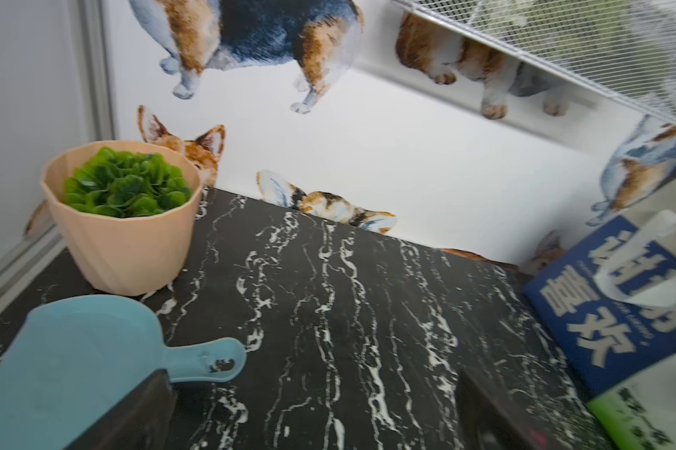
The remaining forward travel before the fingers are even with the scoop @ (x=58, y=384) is 9 centimetres.
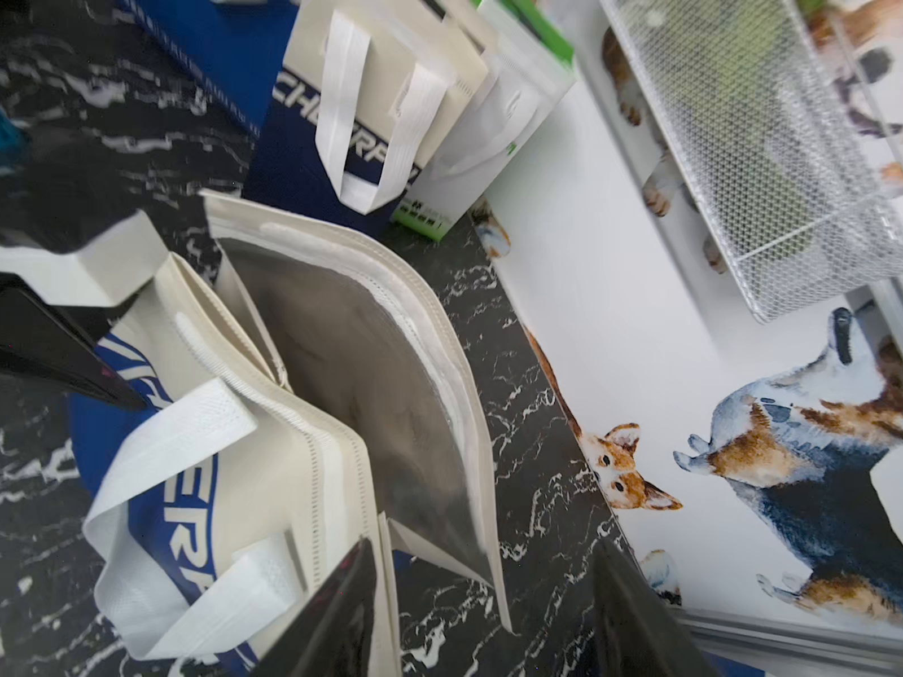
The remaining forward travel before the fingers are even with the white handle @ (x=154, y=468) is 4 centimetres.
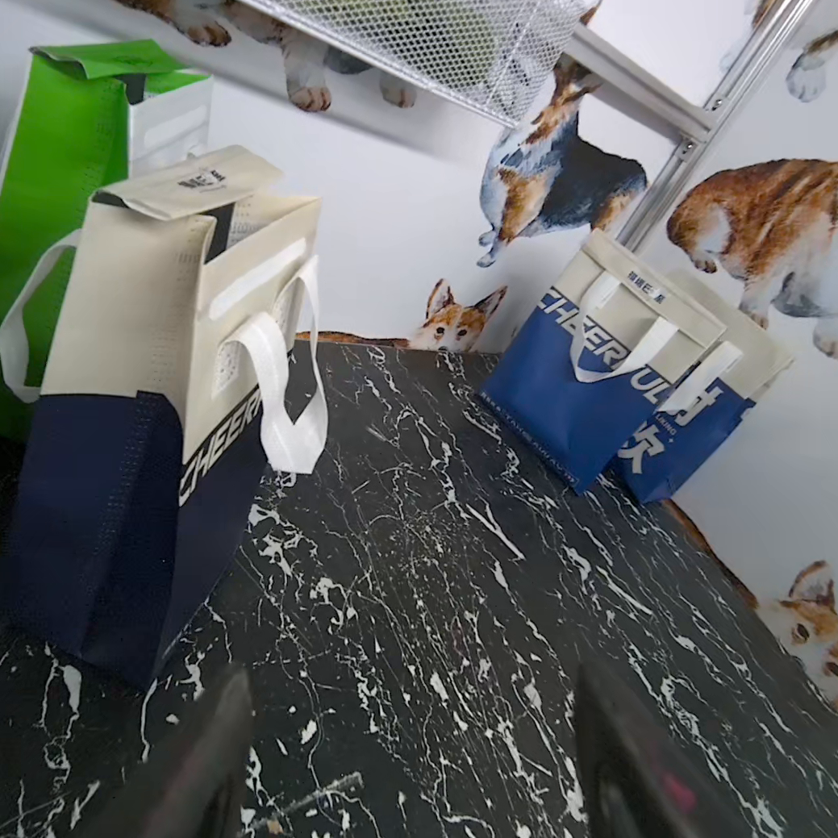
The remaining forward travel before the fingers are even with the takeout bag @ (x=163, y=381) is 16 centimetres.
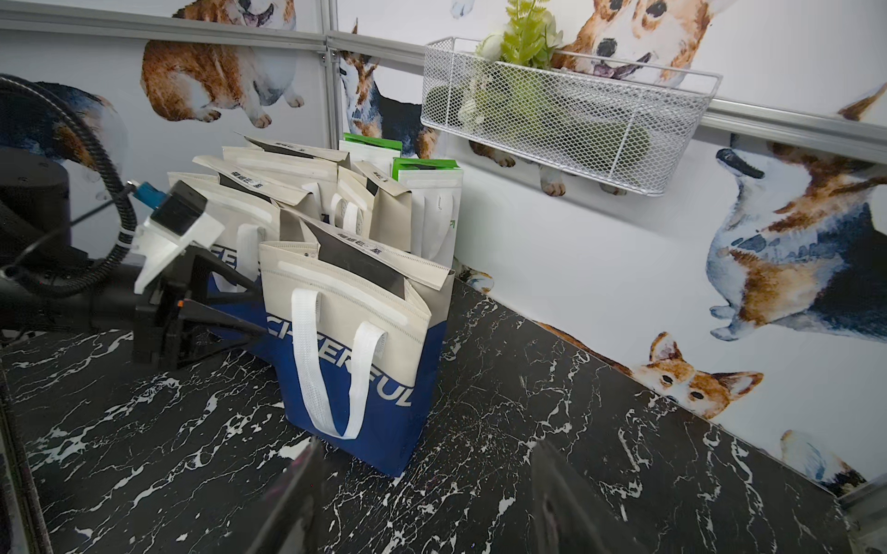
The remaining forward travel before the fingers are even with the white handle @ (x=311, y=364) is 18 centimetres.
